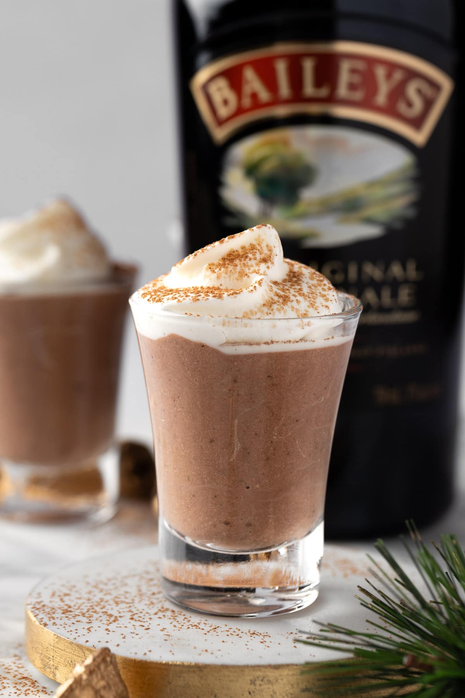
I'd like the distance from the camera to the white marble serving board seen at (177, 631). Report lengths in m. Approx. 0.308 m.
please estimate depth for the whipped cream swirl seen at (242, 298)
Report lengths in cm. Approx. 30.1 cm.
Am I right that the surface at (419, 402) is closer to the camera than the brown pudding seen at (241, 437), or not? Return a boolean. False
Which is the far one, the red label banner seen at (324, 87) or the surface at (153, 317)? The red label banner seen at (324, 87).
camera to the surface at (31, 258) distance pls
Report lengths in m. Approx. 0.417 m.
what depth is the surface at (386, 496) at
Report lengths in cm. Approx. 41.6 cm.
